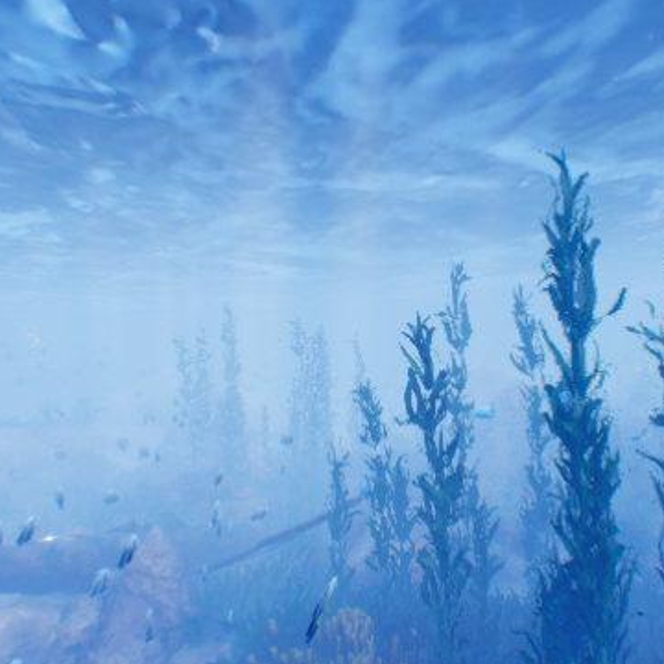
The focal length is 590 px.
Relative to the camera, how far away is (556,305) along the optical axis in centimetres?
777

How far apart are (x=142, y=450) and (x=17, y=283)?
28279 mm

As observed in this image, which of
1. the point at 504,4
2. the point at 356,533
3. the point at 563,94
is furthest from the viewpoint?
the point at 356,533

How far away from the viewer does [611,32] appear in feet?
37.2

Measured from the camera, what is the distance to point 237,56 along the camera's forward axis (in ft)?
40.9

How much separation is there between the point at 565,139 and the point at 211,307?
58837 millimetres

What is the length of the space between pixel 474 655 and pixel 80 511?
66.6 ft

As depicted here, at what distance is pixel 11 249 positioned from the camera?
33.3m

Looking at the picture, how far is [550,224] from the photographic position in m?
29.7

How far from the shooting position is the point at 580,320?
722cm

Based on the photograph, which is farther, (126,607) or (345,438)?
(345,438)

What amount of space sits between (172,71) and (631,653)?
49.7 feet

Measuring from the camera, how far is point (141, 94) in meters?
14.4

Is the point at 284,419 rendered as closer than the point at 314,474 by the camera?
No

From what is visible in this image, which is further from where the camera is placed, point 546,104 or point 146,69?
point 546,104

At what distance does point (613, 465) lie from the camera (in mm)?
7083

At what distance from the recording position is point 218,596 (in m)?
16.1

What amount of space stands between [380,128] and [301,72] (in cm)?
385

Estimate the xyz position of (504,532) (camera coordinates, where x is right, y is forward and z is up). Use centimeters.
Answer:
(542, 1794, -618)

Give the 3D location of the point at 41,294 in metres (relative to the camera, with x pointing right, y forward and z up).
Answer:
(-24.44, 53.61, 3.35)

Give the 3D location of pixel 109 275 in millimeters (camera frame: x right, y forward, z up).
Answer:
(-15434, 43816, 4074)

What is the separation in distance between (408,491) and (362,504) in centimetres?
193

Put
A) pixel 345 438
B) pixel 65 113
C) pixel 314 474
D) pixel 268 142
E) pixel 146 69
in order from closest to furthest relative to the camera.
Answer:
pixel 146 69 → pixel 65 113 → pixel 268 142 → pixel 314 474 → pixel 345 438
